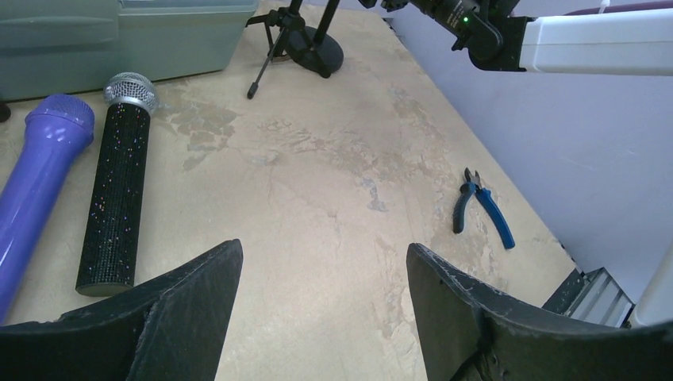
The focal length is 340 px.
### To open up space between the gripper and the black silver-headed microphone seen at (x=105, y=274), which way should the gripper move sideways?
Right.

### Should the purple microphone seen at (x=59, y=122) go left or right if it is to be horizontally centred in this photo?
Right.

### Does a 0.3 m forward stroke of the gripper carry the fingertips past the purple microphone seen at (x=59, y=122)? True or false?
True.

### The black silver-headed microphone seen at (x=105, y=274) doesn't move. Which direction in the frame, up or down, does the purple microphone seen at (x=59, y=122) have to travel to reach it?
Down.

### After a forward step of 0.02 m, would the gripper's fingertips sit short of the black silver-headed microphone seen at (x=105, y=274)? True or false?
True.

